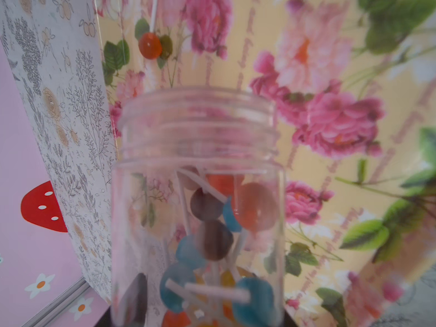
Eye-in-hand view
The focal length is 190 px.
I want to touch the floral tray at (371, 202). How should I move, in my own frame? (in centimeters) 8.7cm right, then 3.4cm up, then 1.5cm forward
